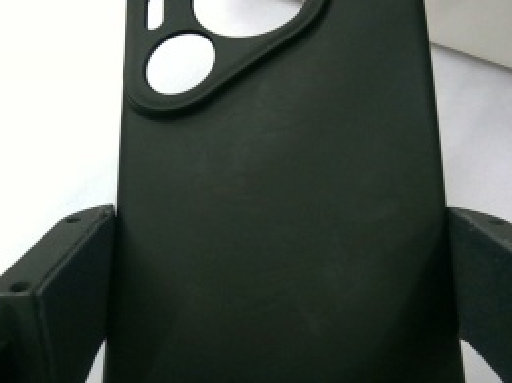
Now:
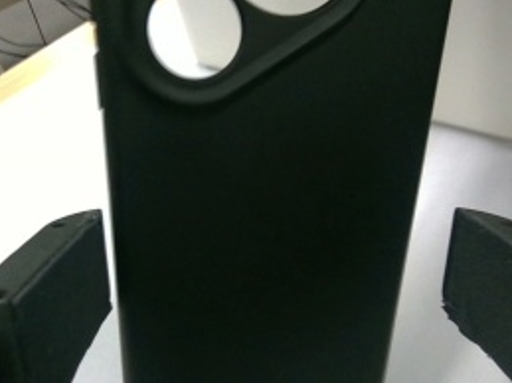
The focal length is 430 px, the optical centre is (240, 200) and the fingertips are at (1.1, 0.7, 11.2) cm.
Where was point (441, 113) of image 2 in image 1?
[455, 43]
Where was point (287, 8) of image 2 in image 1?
out of view
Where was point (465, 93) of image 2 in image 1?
[481, 27]
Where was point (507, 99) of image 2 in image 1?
out of view
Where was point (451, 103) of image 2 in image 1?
[467, 35]
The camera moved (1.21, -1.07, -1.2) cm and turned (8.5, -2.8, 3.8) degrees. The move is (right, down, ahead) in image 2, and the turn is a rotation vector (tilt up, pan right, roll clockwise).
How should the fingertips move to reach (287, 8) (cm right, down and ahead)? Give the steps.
Match in image 1: out of view, so can't triangulate
Depth by eye ≈ 27.6 cm
Right of the camera = (x - centre x) * depth / focal length = (287 - 240) * 27.6 / 430 = 3.0 cm
Down from the camera = (y - centre y) * depth / focal length = (8 - 200) * 27.6 / 430 = -12.3 cm
Offset = (right, down, depth) - fingertips = (3.0, -12.3, 27.6) - (1.1, 0.7, 11.2) = (1.9, -13.0, 16.4) cm
If I closed now, would that point be between the fingertips? no
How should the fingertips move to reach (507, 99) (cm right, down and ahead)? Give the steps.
Match in image 1: out of view, so can't triangulate
Depth by eye ≈ 24.2 cm
Right of the camera ≈ 15.2 cm
Down from the camera ≈ -5.8 cm
Offset = (right, down, depth) - fingertips = (15.2, -5.8, 24.2) - (1.1, 0.7, 11.2) = (14.1, -6.5, 13.0) cm
If I closed now, would that point be between the fingertips? no
